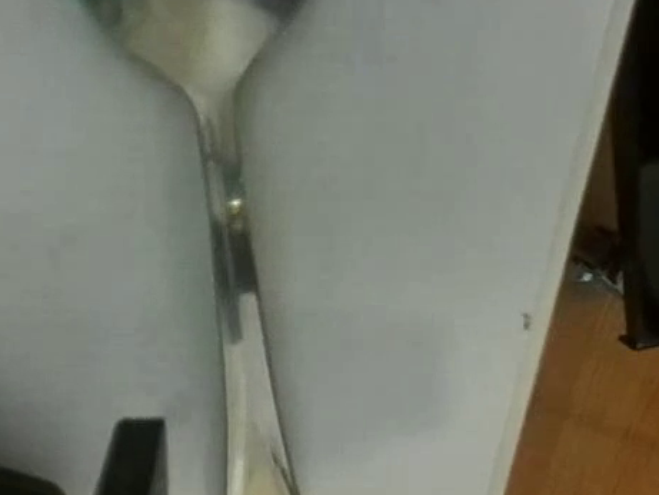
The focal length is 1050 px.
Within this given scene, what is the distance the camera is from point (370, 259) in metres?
0.193

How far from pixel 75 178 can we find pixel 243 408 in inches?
2.05

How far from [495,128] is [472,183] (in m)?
0.011

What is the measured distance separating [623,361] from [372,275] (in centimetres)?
75.2

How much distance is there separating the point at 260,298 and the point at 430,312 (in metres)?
0.032

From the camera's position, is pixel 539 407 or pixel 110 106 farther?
pixel 539 407

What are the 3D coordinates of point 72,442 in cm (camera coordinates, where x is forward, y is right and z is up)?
(19.2, -4.8, -3.7)

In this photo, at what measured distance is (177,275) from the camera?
0.188m

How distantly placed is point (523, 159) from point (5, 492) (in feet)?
0.359

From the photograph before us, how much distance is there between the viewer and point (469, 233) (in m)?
0.195

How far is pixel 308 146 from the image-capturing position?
0.187 meters

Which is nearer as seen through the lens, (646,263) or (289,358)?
(289,358)

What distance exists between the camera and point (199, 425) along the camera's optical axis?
195mm

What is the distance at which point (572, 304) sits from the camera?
0.883 m

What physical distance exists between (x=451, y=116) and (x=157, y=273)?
5.9cm

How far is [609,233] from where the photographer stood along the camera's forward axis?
0.834m

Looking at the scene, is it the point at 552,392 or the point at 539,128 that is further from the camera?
the point at 552,392

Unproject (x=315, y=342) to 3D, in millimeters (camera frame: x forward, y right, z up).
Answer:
(195, -3, -18)

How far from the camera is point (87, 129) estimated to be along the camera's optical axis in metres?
0.180

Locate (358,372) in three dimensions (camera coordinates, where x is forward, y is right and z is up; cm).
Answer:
(19.8, 0.5, -2.4)

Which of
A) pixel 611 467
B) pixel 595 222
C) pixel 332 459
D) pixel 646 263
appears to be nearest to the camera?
pixel 332 459

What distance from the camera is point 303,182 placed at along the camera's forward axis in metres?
0.188

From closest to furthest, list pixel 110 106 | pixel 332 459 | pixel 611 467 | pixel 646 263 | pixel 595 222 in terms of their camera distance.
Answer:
pixel 110 106, pixel 332 459, pixel 646 263, pixel 595 222, pixel 611 467
